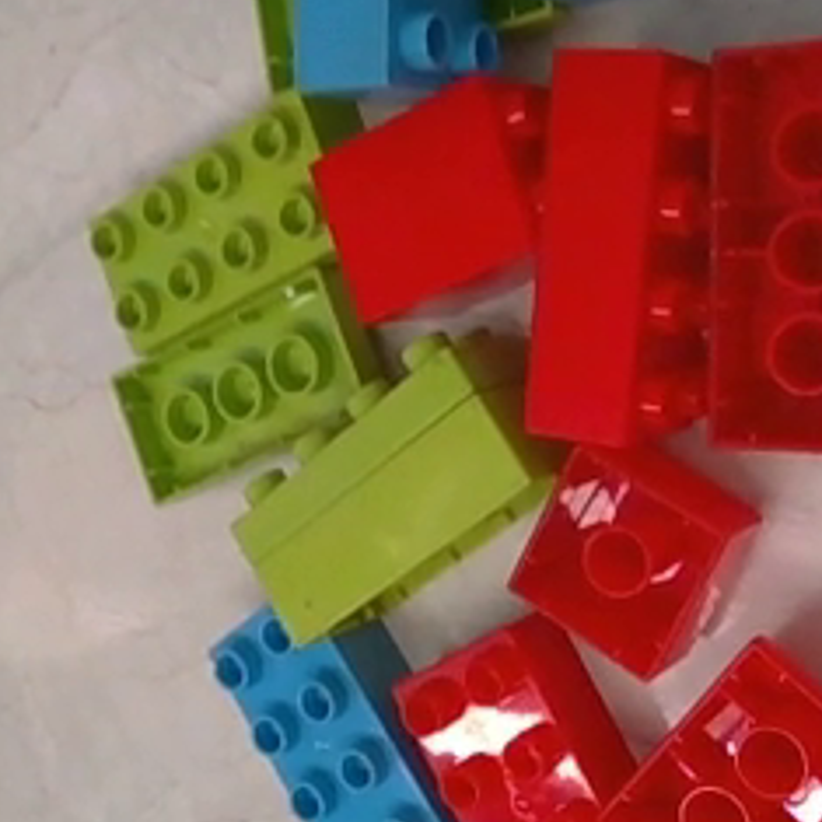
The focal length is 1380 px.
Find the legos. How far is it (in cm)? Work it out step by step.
Location: (589, 330)
Endpoints: (618, 446), (624, 51)
Size in the image = √((624 − 618)² + (446 − 51)²) = 395 px
Physical size ≈ 6.3 cm
Distance from the camera = focal length × physical size ÷ size in the image = 1380 × 6.3 ÷ 395 = 22.0 cm
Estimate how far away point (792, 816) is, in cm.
23.2
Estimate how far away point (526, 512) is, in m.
0.262
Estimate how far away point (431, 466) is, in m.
0.248
